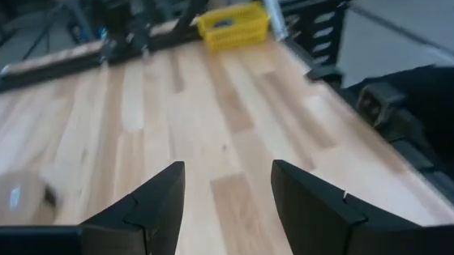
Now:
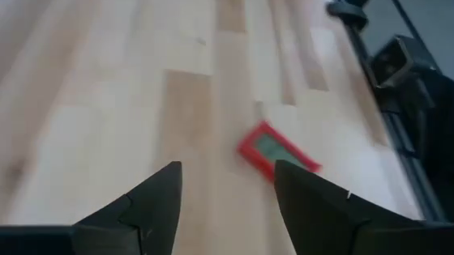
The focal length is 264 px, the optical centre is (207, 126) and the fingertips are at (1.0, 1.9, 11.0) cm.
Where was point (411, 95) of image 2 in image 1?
[402, 123]
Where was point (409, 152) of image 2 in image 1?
[429, 168]
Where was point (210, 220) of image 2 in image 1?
out of view
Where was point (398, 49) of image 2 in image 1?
[371, 96]
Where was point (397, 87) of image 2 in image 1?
[388, 120]
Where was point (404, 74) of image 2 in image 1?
[386, 110]
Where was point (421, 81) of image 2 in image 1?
[404, 110]
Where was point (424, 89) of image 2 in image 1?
[408, 116]
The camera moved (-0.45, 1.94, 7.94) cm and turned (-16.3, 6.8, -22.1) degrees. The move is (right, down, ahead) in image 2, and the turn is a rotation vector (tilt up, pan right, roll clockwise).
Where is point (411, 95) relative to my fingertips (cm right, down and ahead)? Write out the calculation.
Match in image 1: (402, 123)
Lens distortion: small
With the camera's turn undone = (402, 123) rotated by (16.3, -6.8, 22.1) degrees = (360, 115)
Disparity in x = 360 - 411 = -51 px
Pixels from centre = 360 - 207 = 153 px
Depth = (focal length * move right - pixels from centre * move ahead) / disparity = (264 * (-0.45) - 153 * 7.94) / (-51) = (-118.8 - 1214.82) / (-51) = -1333.62 / (-51) = 26.1 cm
Right of the camera: about 20.5 cm
Down from the camera: about -3.2 cm
From the fingertips = (right, down, depth) - fingertips = (20.5, -3.2, 26.1) - (1.0, 1.9, 11.0) = (19.5, -5.1, 15.1) cm
Between the fingers? no
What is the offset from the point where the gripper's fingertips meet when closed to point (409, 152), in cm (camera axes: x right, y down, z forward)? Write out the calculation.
Match in image 1: (429, 168)
Lens distortion: small
With the camera's turn undone = (429, 168) rotated by (16.3, -6.8, 22.1) degrees = (359, 159)
Disparity in x = 359 - 409 = -50 px
Pixels from centre = 359 - 207 = 152 px
Depth = (focal length * move right - pixels from centre * move ahead) / disparity = (264 * (-0.45) - 152 * 7.94) / (-50) = (-118.8 - 1206.88) / (-50) = -1325.68 / (-50) = 26.5 cm
Right of the camera: about 20.5 cm
Down from the camera: about 2.7 cm
From the fingertips = (right, down, depth) - fingertips = (20.5, 2.7, 26.5) - (1.0, 1.9, 11.0) = (19.5, 0.8, 15.5) cm
Between the fingers? no
